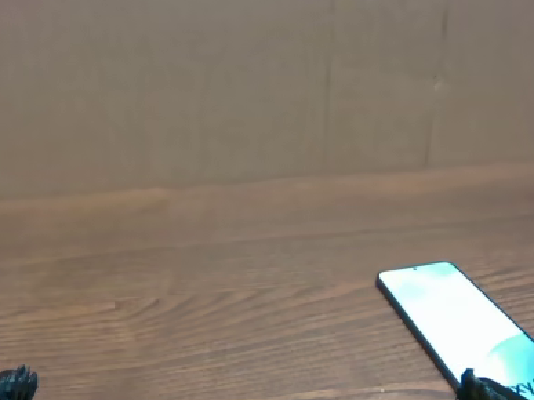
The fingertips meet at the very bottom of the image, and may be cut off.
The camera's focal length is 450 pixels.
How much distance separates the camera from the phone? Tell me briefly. 13.3 in or so.
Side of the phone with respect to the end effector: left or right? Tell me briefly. Should be right.
